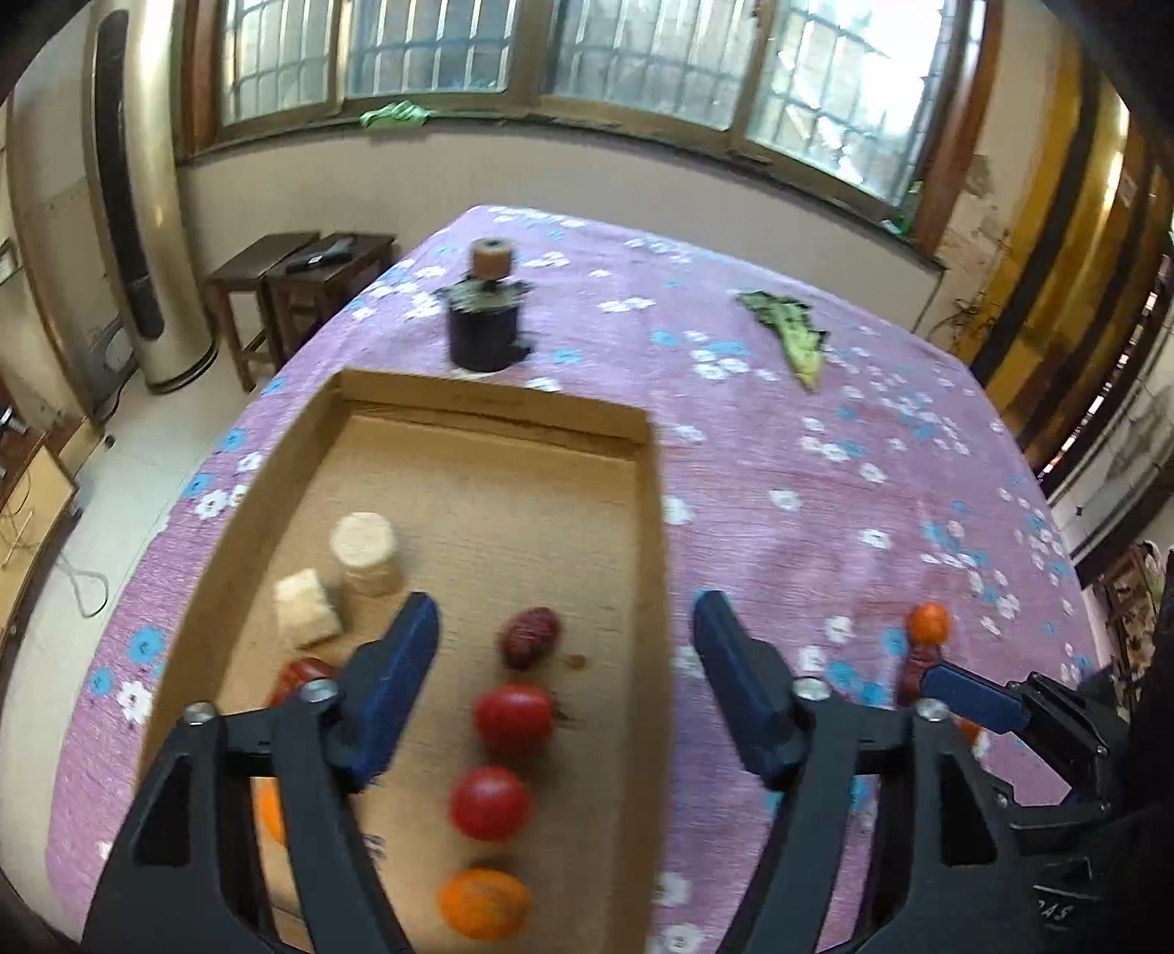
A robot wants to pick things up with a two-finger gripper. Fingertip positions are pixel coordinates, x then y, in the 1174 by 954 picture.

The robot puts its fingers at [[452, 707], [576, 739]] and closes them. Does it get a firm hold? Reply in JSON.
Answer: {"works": true}

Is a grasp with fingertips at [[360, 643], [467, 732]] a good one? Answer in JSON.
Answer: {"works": false, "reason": "finger_hits_object"}

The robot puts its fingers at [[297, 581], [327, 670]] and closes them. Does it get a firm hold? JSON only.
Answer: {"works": true}

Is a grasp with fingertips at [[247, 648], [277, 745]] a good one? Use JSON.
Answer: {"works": false, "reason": "misses"}

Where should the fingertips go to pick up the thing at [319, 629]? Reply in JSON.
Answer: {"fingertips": [[284, 574], [346, 680]]}

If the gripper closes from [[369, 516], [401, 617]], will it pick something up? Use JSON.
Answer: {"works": true}

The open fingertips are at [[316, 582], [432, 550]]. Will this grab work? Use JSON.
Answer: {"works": false, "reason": "blocked"}

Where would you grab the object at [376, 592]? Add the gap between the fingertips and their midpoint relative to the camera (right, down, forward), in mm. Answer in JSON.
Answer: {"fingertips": [[362, 612], [406, 533]], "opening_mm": 48, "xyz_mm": [-87, 43, 203]}

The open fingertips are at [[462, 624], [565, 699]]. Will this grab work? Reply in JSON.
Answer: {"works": false, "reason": "blocked"}

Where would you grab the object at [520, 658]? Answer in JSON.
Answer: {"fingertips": [[495, 613], [564, 671]]}

